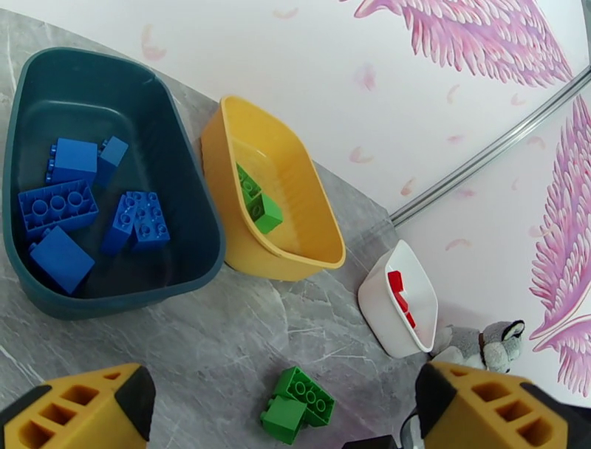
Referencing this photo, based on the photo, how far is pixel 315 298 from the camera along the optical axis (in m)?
0.393

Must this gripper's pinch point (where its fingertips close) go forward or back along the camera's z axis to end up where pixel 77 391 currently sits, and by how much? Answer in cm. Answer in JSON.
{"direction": "back", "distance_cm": 2.5}

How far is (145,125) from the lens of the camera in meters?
0.287

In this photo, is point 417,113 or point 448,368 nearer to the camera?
point 448,368

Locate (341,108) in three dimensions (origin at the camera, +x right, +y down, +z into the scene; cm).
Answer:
(10.3, -23.2, 54.9)

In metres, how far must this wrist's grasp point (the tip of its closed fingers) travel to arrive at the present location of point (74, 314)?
0.137

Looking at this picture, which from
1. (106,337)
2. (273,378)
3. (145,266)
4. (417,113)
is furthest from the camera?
(417,113)

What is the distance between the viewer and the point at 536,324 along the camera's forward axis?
1.773 ft

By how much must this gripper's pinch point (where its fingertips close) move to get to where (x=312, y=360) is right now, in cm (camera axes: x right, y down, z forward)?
(2.6, 9.5, 23.5)

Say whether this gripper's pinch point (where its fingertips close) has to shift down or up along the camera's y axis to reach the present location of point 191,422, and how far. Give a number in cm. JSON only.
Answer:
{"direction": "down", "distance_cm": 9.5}

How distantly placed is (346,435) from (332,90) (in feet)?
1.749

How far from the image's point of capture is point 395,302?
409 mm

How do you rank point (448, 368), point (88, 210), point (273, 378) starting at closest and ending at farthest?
point (448, 368)
point (88, 210)
point (273, 378)

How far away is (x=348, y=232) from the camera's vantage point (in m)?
0.579

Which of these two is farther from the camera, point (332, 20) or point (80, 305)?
point (332, 20)

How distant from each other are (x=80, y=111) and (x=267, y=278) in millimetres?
278

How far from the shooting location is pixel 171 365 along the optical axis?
20.9cm

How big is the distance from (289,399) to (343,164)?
0.543 m

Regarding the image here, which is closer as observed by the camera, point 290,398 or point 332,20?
point 290,398

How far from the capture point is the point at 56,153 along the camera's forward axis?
0.590 feet

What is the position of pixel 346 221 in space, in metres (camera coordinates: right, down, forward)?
(0.115, -0.020, 0.601)

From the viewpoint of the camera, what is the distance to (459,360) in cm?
51.1

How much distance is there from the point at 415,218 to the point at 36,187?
895 millimetres

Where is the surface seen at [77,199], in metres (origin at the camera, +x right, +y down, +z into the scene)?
(-0.158, -0.024, 0.194)

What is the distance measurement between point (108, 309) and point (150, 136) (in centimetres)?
20.2

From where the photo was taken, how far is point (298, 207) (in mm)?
435

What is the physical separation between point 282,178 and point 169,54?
0.874 ft
